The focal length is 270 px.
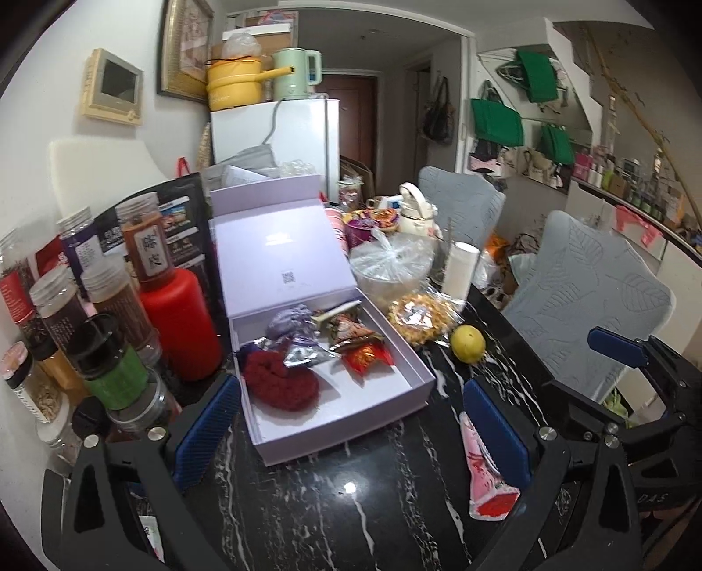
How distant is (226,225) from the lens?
0.46 meters

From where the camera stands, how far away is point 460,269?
458 mm

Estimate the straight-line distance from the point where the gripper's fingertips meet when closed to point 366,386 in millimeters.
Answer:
248

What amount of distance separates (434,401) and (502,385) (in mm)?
118

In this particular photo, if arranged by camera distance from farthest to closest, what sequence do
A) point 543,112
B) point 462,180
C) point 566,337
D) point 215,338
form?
point 543,112 > point 462,180 > point 566,337 > point 215,338

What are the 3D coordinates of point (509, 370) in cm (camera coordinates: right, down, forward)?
(26.2, 12.0, 37.3)

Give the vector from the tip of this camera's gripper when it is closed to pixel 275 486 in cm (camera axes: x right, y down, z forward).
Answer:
(-8.3, 17.7, 10.9)

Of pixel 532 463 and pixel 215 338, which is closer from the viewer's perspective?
pixel 532 463

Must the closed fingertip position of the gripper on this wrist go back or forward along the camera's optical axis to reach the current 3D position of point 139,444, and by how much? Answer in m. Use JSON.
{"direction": "back", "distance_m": 0.077}

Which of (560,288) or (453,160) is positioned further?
(453,160)

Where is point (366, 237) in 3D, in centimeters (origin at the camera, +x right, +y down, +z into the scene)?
(3.8, -13.3, 59.0)

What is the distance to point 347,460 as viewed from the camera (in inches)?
10.72

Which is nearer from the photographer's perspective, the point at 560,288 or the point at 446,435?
the point at 446,435

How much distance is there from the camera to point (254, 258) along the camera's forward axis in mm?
444

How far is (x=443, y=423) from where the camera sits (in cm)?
30.9

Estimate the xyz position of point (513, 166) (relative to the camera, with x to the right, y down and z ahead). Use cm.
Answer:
(138.3, -110.1, 176.5)

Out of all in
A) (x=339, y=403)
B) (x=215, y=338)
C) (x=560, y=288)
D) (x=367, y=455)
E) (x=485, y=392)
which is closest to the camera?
(x=485, y=392)

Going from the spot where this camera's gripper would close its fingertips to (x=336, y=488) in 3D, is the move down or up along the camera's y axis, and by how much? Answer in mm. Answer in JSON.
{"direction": "down", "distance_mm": 175}

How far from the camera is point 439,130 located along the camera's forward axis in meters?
1.85

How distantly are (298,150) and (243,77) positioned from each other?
389 mm

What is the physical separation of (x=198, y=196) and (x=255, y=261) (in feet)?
0.50

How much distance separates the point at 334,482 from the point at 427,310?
293 millimetres

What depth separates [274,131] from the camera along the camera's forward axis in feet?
2.87

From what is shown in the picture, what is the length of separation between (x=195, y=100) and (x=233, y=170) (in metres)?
0.59

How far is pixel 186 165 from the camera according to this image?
0.74m

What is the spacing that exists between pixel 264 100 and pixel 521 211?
2.12 meters

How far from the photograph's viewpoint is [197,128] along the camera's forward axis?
0.81 metres
